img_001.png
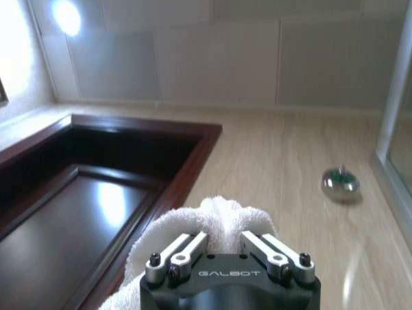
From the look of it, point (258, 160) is seventy-seven centimetres from the camera.
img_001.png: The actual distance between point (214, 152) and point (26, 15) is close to one hundred forty-two centimetres.
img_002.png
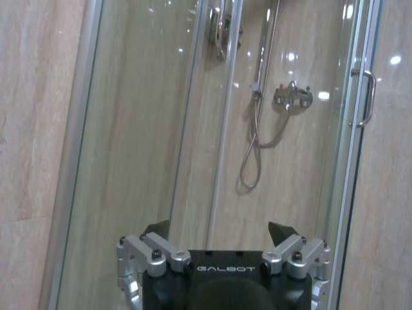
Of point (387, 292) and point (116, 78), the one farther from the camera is point (387, 292).
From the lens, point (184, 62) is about one hundred twenty-one centimetres away.
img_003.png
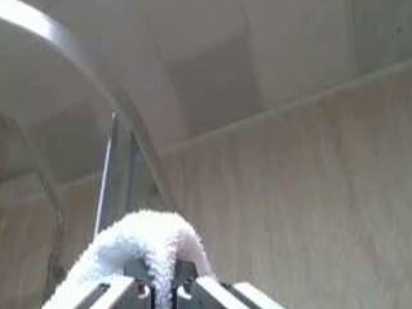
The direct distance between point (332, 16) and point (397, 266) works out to sixty-one centimetres.
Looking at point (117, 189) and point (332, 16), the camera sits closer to point (117, 189).
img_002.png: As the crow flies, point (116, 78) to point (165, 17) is forty centimetres.
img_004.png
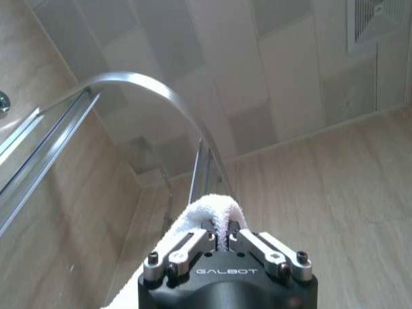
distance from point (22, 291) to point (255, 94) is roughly one hundred forty-five centimetres
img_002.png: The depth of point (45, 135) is fifty-nine centimetres.
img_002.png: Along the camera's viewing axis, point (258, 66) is one hundred thirty-one centimetres out.
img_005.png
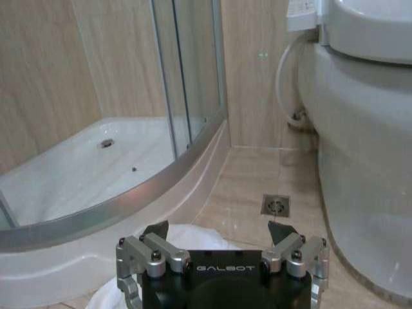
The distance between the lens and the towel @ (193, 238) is fifty-five centimetres.
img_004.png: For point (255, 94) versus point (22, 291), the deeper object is point (255, 94).
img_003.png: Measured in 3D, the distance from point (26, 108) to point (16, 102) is four centimetres.
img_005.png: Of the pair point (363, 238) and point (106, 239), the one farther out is point (106, 239).
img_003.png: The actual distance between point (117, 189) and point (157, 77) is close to fifty-three centimetres.
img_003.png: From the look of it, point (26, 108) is one hundred fifty-two centimetres from the camera.
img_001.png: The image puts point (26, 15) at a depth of one hundred forty centimetres.
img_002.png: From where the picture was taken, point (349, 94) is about eighty-two centimetres away.
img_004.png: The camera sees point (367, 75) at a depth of one hundred thirty-one centimetres.
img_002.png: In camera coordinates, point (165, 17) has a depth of one hundred centimetres.
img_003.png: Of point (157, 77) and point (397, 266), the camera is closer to point (397, 266).
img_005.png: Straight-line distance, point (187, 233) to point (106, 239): twenty-five centimetres.
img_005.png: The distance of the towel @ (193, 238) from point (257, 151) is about sixty-five centimetres.
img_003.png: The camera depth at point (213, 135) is one hundred sixty-four centimetres.
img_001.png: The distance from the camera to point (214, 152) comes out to eighty-three centimetres.
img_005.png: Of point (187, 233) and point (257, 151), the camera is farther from point (257, 151).
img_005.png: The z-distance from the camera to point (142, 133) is one hundred twenty-five centimetres.
